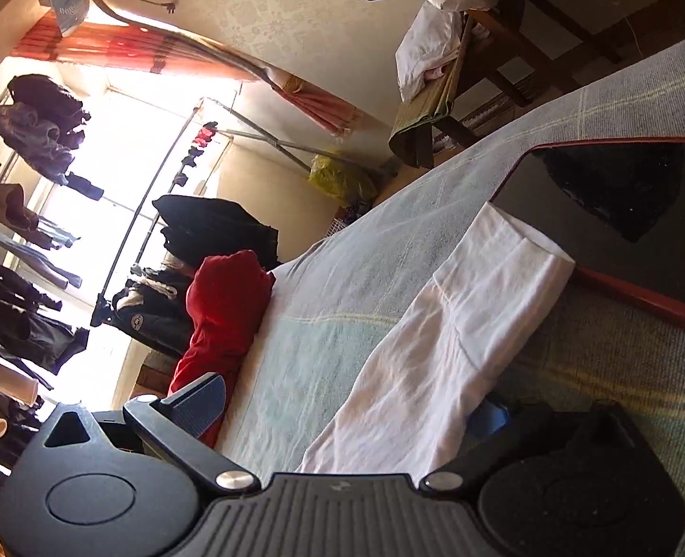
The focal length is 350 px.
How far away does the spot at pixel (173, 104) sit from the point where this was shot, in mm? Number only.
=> 2233
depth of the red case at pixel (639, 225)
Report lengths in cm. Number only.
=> 9.1
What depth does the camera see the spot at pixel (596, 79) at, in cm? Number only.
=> 69.5
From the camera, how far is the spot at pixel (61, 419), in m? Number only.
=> 0.062
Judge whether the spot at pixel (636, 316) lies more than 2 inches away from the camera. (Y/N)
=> Y
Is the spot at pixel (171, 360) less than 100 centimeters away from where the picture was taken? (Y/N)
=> N
